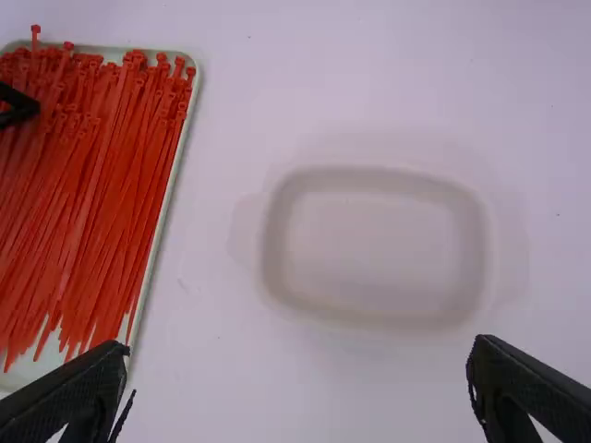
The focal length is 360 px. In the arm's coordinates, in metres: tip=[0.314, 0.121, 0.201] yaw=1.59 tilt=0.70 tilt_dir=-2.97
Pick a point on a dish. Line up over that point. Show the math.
Dish: pixel (373, 245)
Going straight down, the gripper lands at: (334, 326)
Gap right in the picture ~ 0.037 m
Gap up in the picture ~ 0.072 m
Picture right, in the arm's axes = (cos(yaw), sin(yaw)) = (cos(1.59), sin(1.59)) = (-0.019, 1.000)
Picture up, in the arm's axes = (-sin(yaw), cos(yaw)) = (-1.000, -0.019)
Move = gap right * picture right + gap up * picture up = 0.037 * (-0.019, 1.000) + 0.072 * (-1.000, -0.019) = (-0.073, 0.036) m
Goal = tip + move = (0.314, 0.121) + (-0.073, 0.036) = (0.241, 0.157) m
Length of the move = sqrt((-0.073)**2 + 0.036**2) = 0.081 m
Lined up before moving (within 0.02 m)? 0.081 >= 0.02, so no
